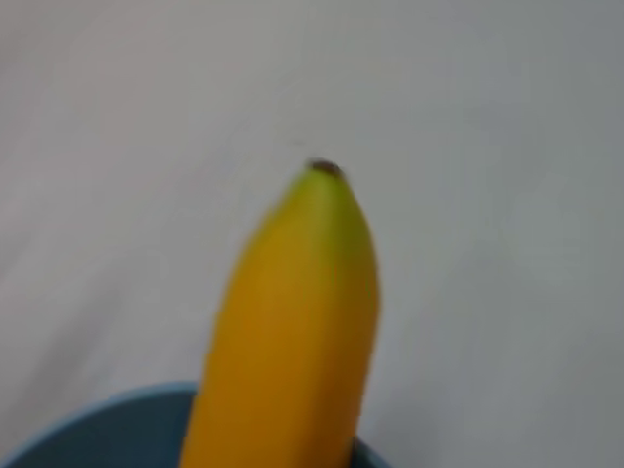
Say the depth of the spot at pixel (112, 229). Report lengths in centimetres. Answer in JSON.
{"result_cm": 34.3}
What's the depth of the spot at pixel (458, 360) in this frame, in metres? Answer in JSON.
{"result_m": 0.279}
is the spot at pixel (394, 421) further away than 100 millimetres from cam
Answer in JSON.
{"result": true}
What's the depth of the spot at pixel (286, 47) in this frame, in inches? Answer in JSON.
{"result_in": 15.3}
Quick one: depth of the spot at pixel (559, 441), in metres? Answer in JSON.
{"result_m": 0.258}
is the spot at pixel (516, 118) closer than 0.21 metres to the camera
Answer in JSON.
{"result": false}
